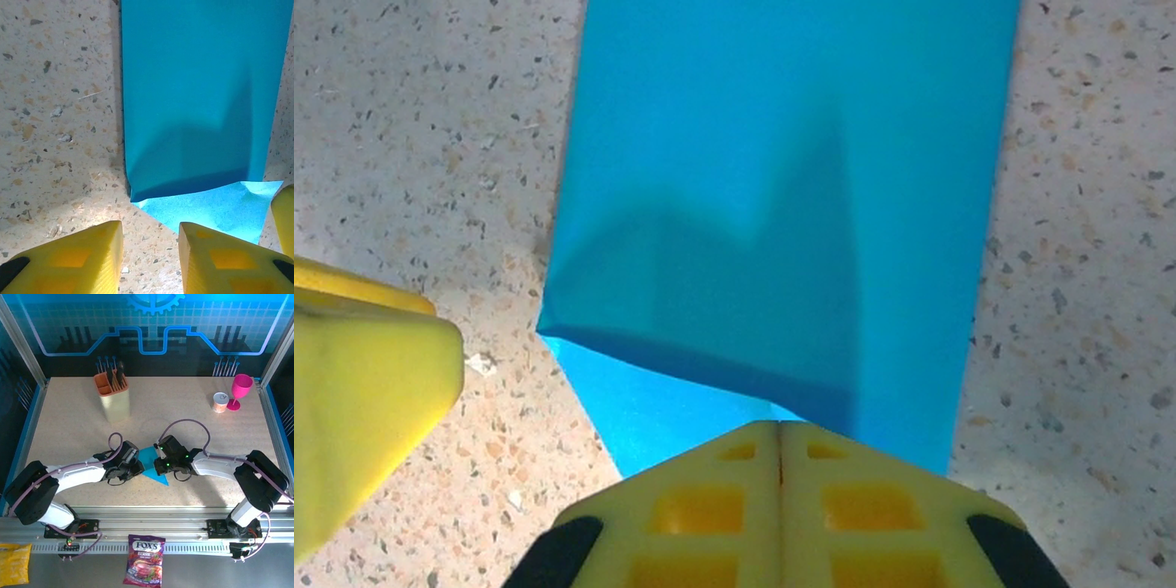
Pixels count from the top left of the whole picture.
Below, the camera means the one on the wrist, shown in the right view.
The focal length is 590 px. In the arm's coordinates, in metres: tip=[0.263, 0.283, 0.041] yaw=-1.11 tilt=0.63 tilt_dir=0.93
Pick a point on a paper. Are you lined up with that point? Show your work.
Paper: at (787, 135)
Where the gripper would land if lowered straight down: (828, 415)
Offset right in the picture ~ -0.008 m
Offset up in the picture ~ 0.059 m
Picture right, in the arm's axes = (cos(yaw), sin(yaw)) = (cos(-1.11), sin(-1.11)) = (0.445, -0.896)
Picture up, in the arm's axes = (-sin(yaw), cos(yaw)) = (0.896, 0.445)
Move = offset right * picture right + offset up * picture up = -0.008 * (0.445, -0.896) + 0.059 * (0.896, 0.445) = (0.049, 0.033) m
Target = tip + move = (0.263, 0.283) + (0.049, 0.033) = (0.312, 0.316) m
Distance to move = sqrt(0.049**2 + 0.033**2) = 0.059 m
Lined up (within 0.02 m)? 0.059 >= 0.02, so no
